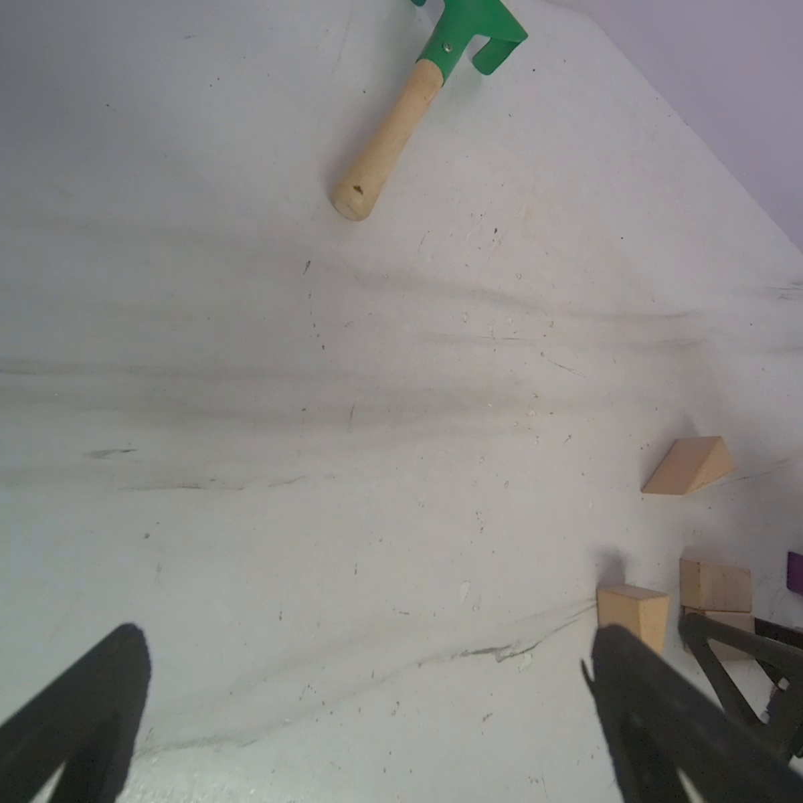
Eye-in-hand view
| lateral gap from the jaws to the pale wood rectangular block at (x=713, y=587) | right 23.0 centimetres |
| the pale wood rectangular block at (x=713, y=587) depth along approach from the gripper tips | 15.6 centimetres |
